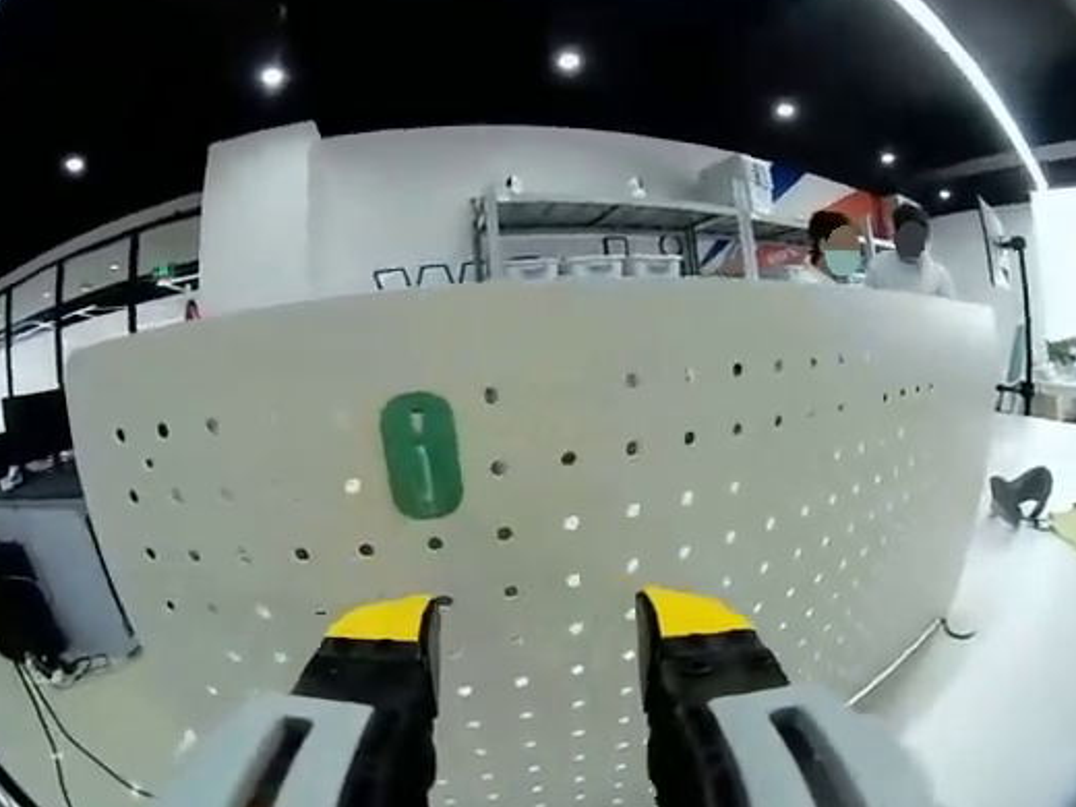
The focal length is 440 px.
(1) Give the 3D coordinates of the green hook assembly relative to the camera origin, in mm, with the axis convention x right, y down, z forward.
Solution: (-38, 22, 146)
